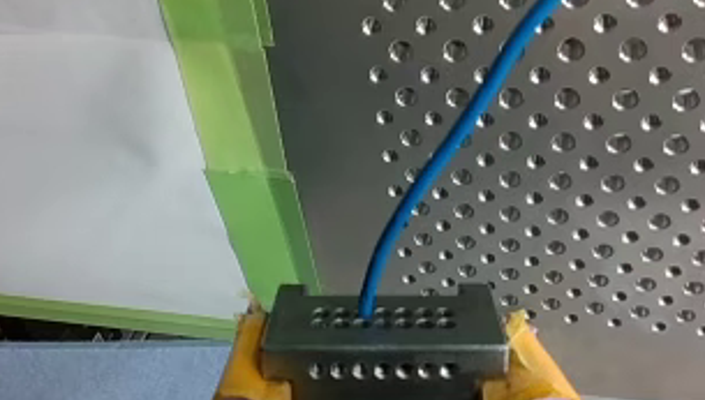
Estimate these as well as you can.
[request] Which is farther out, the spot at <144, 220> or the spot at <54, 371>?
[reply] The spot at <54, 371>
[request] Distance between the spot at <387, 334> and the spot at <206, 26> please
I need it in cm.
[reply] 19.6 cm
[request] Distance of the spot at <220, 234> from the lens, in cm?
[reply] 36.8 cm
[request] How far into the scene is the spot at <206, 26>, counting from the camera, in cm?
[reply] 27.7 cm
